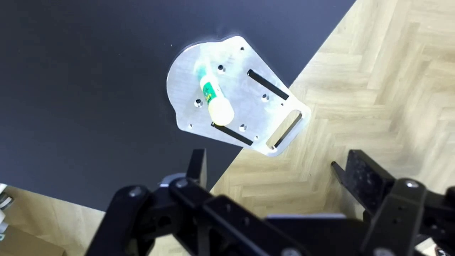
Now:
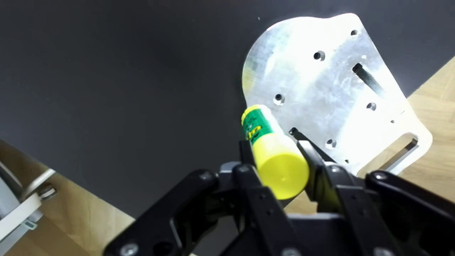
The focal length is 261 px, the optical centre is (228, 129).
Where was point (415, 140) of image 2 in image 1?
[300, 113]
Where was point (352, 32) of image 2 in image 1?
[241, 49]
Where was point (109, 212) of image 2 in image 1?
[74, 207]
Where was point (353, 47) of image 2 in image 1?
[244, 58]
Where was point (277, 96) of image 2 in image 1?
[197, 101]
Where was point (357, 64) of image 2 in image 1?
[249, 70]
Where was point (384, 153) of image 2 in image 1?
[283, 125]
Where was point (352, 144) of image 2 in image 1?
[258, 124]
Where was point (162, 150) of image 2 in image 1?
[115, 155]
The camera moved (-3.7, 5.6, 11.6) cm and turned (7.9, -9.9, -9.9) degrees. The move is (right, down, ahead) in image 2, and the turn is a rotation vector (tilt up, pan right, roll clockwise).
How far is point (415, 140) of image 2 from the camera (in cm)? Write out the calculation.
Same point in image 1: (300, 113)
Lens distortion: small
Without the rotation = (300, 113) rotated by (-7.9, 9.9, 9.9) degrees = (350, 167)
Disparity in x = 350 - 415 = -65 px
Pixels from centre = 350 - 228 = 122 px
Depth = (focal length * move right - pixels from centre * move ahead) / disparity = (261 * (-3.7) - 122 * 11.6) / (-65) = (-965.7 - 1415.2) / (-65) = -2380.9 / (-65) = 36.6 cm
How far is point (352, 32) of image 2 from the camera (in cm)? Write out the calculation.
Same point in image 1: (241, 49)
Lens distortion: small
Without the rotation = (241, 49) rotated by (-7.9, 9.9, 9.9) degrees = (296, 93)
Disparity in y = 93 - 32 = 61 px
Pixels from centre = 93 - 129 = -36 px
Depth = (focal length * move down - pixels from centre * move ahead) / disparity = (261 * 5.6 - (-36) * 11.6) / 61 = (1461.6 - (-417.6)) / 61 = 1879.2 / 61 = 30.8 cm
